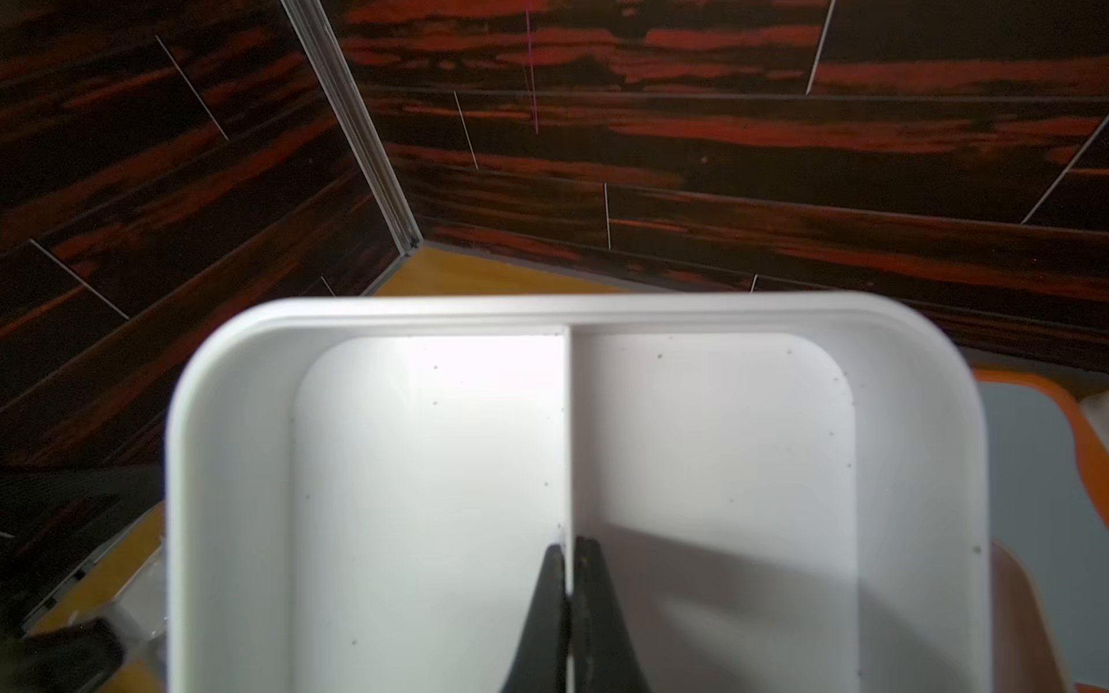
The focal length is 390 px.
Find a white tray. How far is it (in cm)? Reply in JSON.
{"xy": [432, 449], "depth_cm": 10.3}
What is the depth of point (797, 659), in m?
0.11
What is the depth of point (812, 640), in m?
0.11
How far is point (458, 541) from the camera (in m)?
0.10
